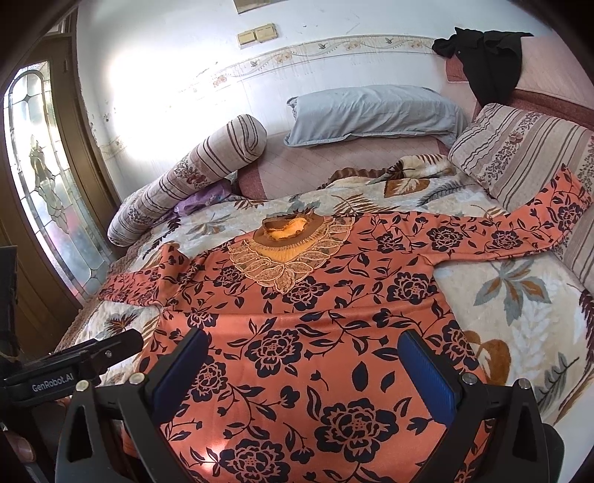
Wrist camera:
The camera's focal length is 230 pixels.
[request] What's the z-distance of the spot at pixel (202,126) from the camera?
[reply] About 87.8 cm.
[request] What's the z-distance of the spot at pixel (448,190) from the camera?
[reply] About 51.5 cm.
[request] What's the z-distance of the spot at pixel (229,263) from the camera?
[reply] About 48.1 cm.
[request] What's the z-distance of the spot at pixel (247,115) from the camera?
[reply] About 66.3 cm.
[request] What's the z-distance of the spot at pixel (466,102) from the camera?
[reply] About 51.0 cm.
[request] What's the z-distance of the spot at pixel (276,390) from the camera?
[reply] About 22.8 cm.
